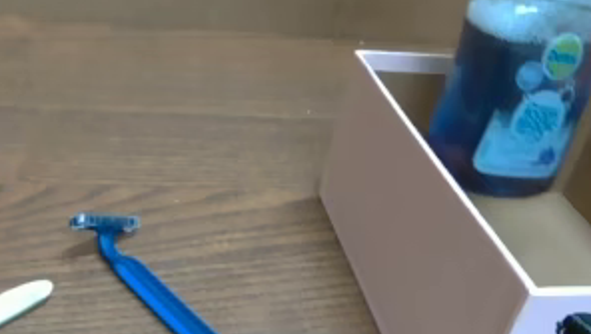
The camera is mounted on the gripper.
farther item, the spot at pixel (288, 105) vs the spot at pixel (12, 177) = spot at pixel (288, 105)
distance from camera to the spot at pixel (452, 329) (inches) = 10.8
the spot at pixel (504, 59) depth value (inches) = 12.3
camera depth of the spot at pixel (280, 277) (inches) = 14.0
